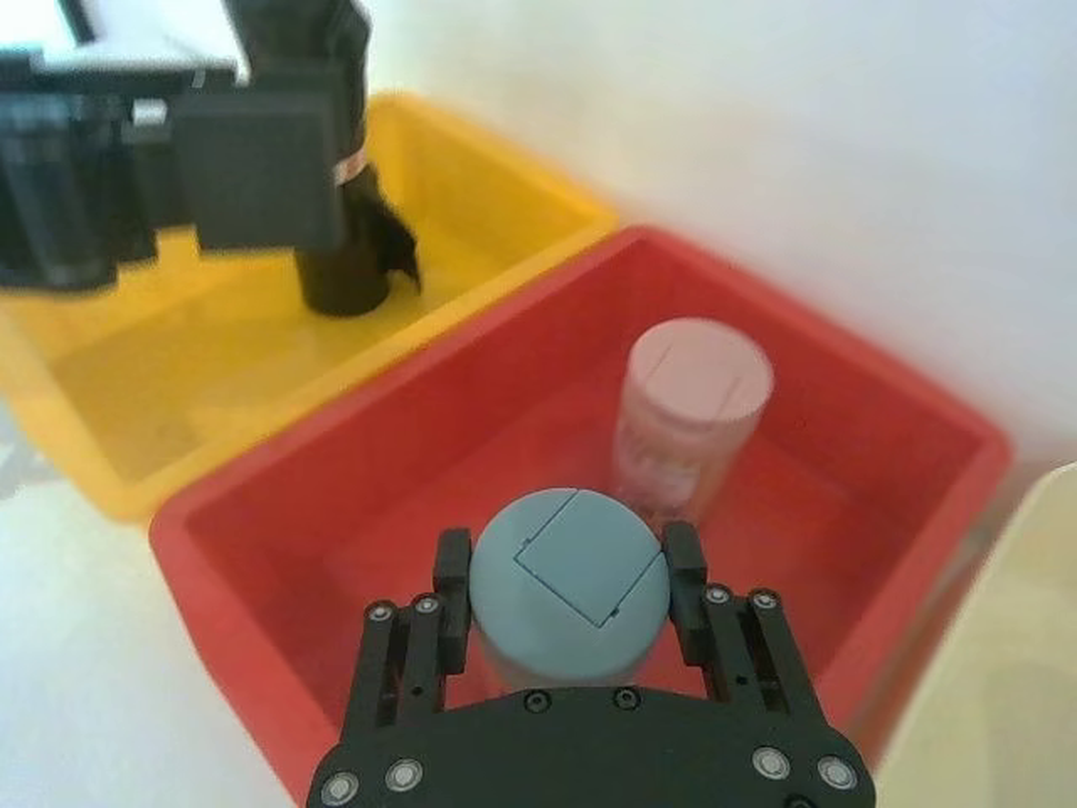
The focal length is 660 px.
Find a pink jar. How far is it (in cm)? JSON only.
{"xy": [697, 379], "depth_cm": 22.8}
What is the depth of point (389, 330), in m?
0.35
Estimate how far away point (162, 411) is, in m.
0.31
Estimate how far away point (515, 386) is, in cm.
29.1
